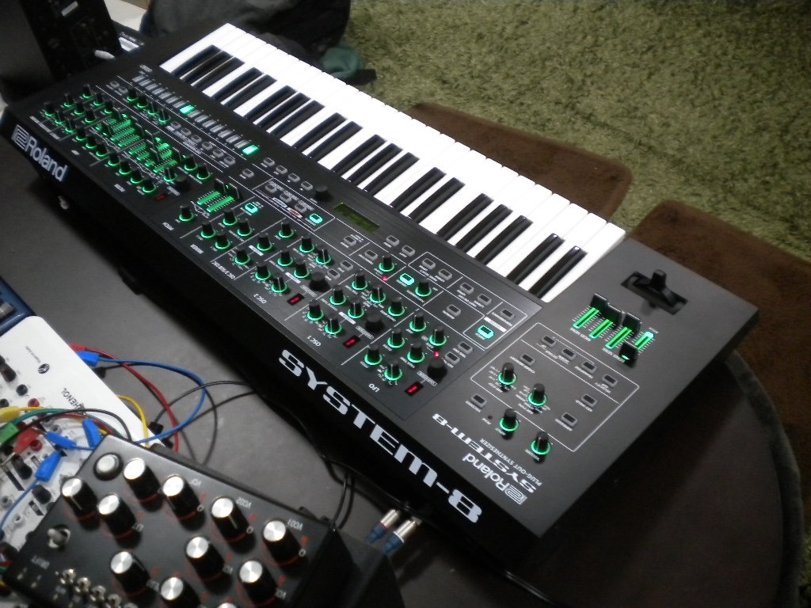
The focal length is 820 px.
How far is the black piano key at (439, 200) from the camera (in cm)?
88.5
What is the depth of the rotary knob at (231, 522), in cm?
64.1
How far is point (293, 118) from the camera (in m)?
0.999
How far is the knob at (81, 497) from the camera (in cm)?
57.5
